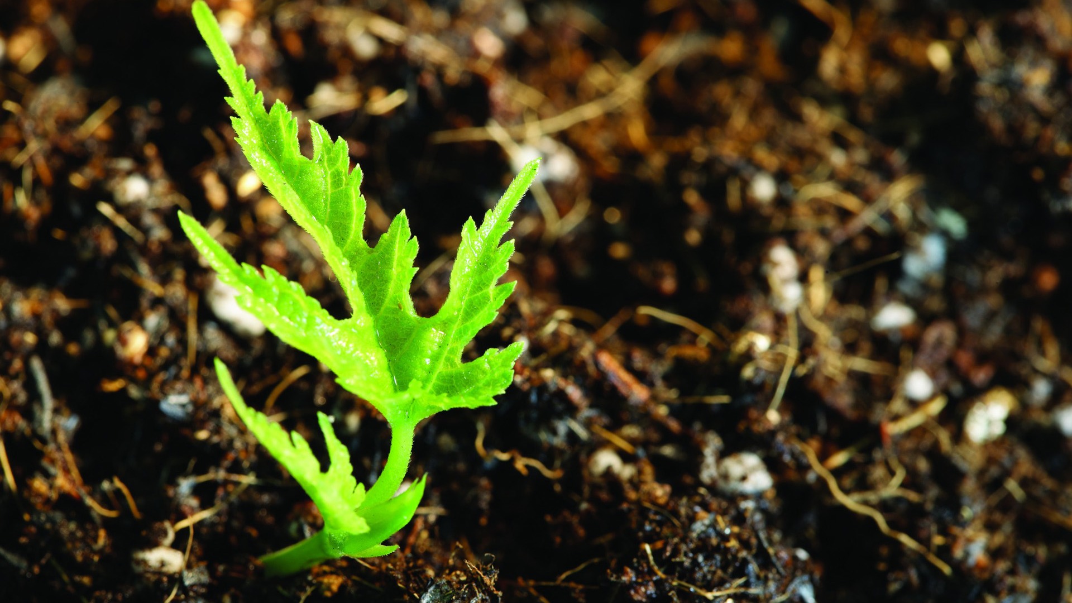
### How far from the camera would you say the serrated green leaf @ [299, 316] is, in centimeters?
9.1 cm.

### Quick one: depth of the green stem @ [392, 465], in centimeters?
9.4 cm.

